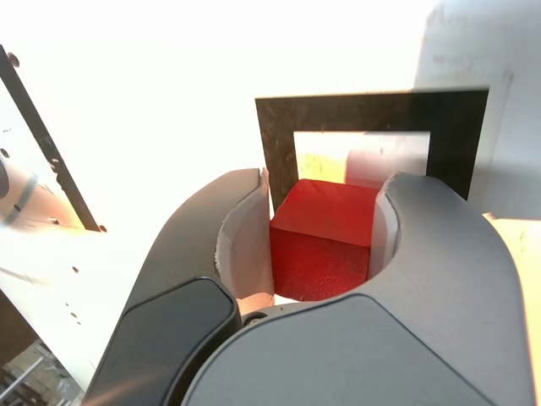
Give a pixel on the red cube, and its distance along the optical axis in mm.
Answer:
[323, 236], 116 mm

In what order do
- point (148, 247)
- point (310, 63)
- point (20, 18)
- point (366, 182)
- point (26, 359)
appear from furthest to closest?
point (26, 359) > point (148, 247) > point (20, 18) > point (366, 182) > point (310, 63)

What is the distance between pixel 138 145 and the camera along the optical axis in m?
0.210

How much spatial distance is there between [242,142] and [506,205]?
128 millimetres

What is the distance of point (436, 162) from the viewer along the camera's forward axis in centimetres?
14.4

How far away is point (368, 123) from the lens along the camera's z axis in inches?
5.77

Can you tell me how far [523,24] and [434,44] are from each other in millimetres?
26

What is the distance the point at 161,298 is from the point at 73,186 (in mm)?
238

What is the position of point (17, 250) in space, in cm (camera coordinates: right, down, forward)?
(-29.4, 5.5, 38.3)

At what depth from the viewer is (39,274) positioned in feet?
1.297

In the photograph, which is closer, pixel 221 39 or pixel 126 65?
pixel 221 39

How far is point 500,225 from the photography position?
14.8 cm

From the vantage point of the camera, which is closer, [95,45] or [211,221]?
[211,221]

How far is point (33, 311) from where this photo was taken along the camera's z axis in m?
0.487

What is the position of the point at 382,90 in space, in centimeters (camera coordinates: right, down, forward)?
(4.8, -4.7, 13.7)

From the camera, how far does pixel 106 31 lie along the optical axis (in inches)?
6.81

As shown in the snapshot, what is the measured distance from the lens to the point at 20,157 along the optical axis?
27.2 centimetres

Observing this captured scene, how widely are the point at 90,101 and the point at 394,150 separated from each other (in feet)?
0.597
